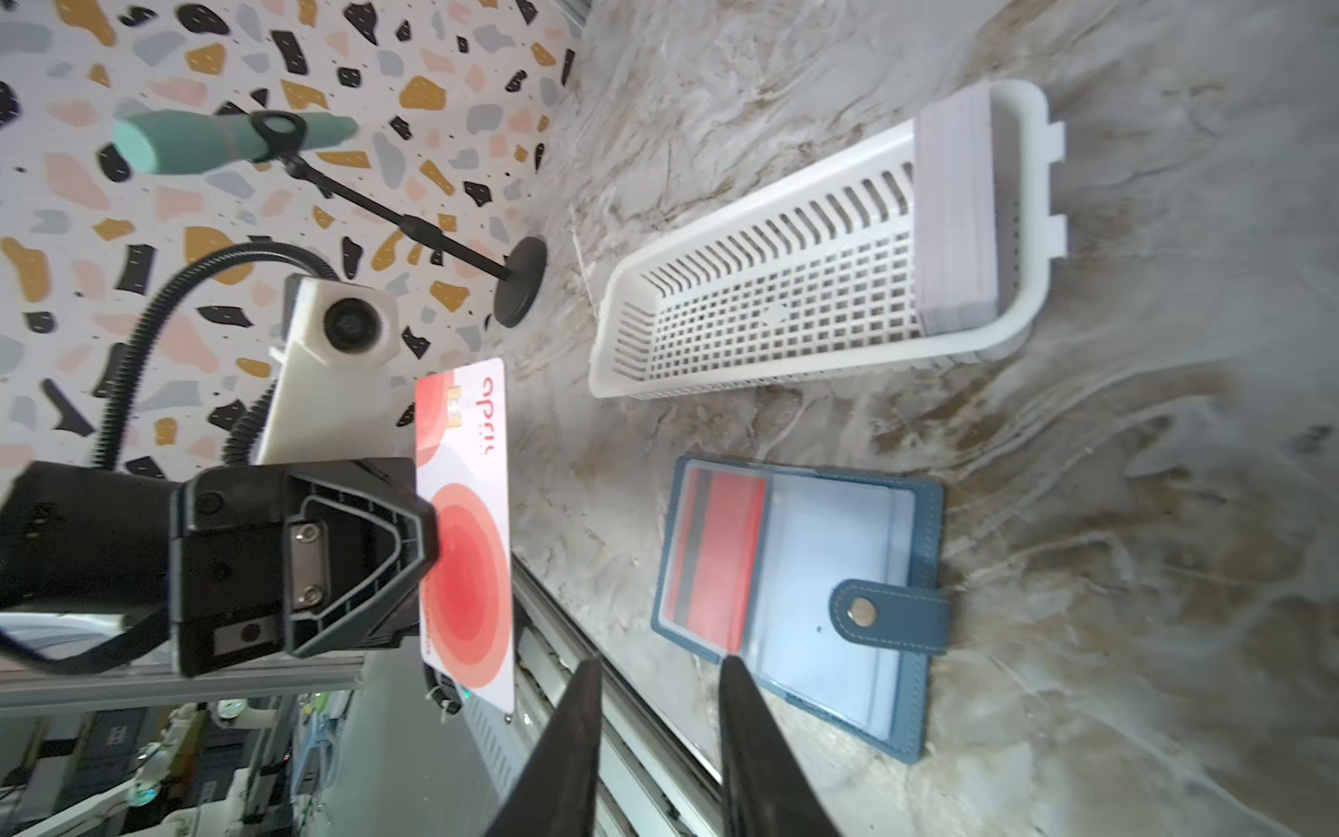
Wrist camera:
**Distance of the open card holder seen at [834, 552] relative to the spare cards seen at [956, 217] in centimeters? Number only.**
14

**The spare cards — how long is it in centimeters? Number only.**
9

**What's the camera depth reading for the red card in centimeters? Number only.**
26

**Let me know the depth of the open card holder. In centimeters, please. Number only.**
22

